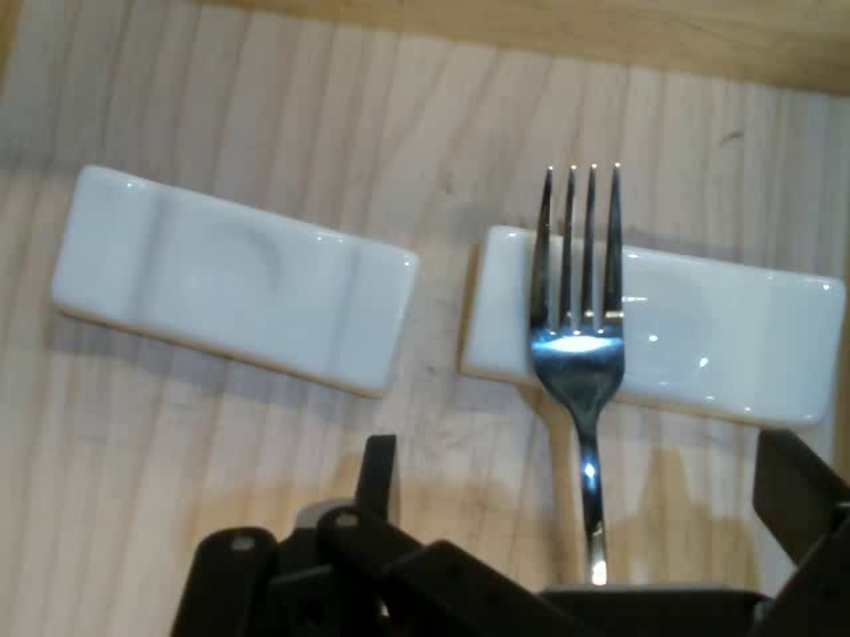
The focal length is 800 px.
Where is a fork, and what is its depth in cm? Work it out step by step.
Pixel: (577, 348)
Endpoints: (537, 375), (622, 373)
Span in the image = √((622 - 537)² + (375 - 373)²) = 85 px
Physical span ≈ 2.3 cm
Depth = focal length × physical span / span in the image = 800 × 2.3 / 85 = 21.6 cm
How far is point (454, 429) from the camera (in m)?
0.245
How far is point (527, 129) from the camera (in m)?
0.262
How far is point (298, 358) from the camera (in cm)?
23.7
